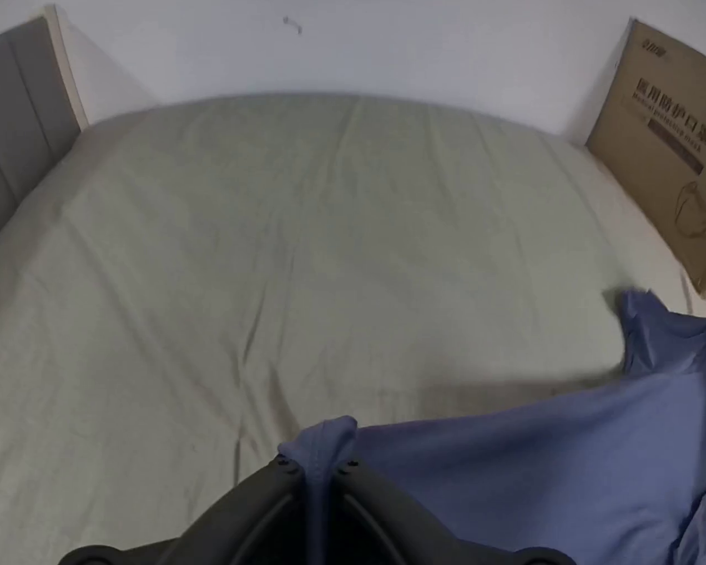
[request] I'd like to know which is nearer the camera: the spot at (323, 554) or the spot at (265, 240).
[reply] the spot at (323, 554)
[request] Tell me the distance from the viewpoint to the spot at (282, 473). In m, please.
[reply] approximately 0.081 m
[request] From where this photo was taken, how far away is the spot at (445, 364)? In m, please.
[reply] approximately 0.263 m
